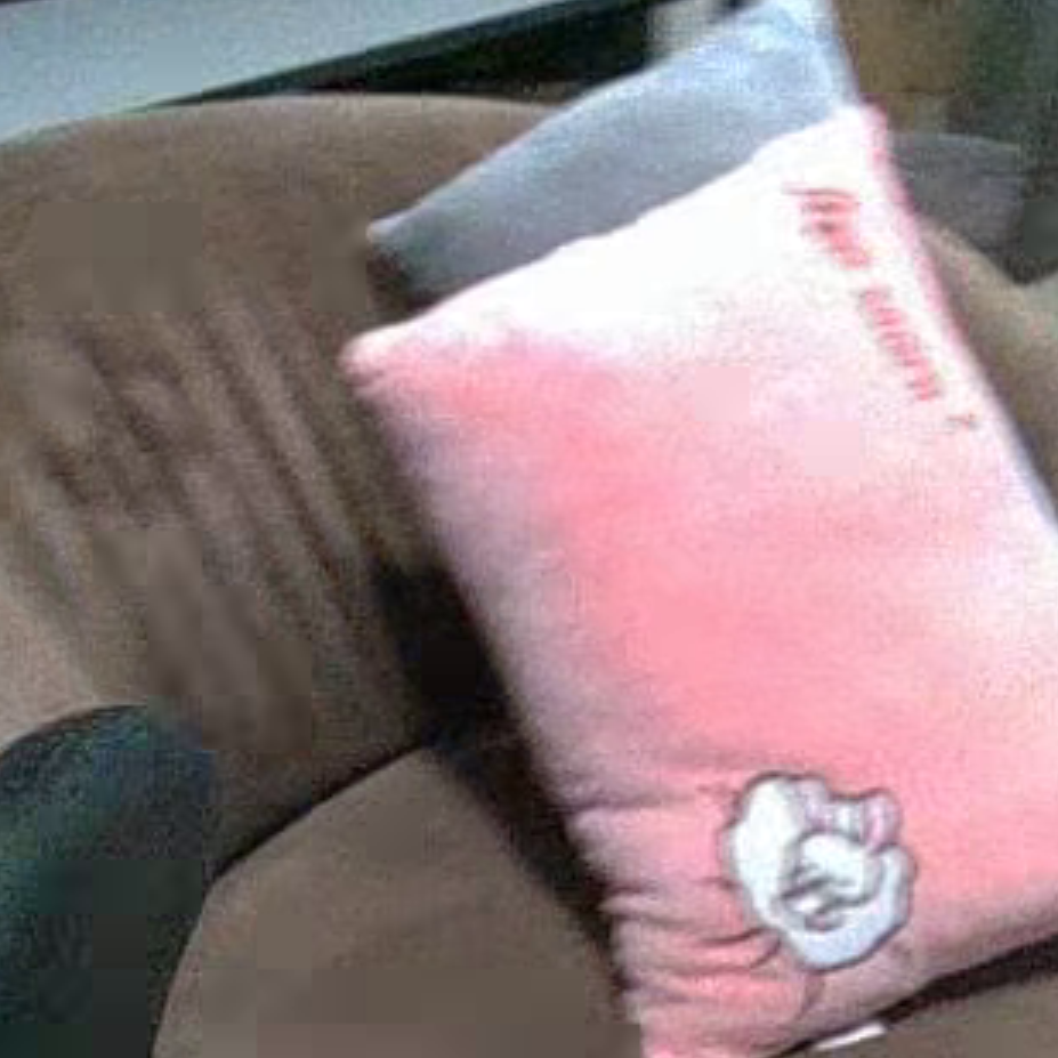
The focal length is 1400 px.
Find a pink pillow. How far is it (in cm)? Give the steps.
Pixel: (772, 597)
Edges: (622, 235), (941, 974)
Apparent size = √((941 - 622)² + (974 - 235)²) = 805 px
Real size ≈ 35.9 cm
Depth = focal length · real size / apparent size = 1400 · 35.9 / 805 = 62.4 cm
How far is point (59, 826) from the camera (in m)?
0.078
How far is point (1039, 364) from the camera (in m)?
0.846
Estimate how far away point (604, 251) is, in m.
0.643
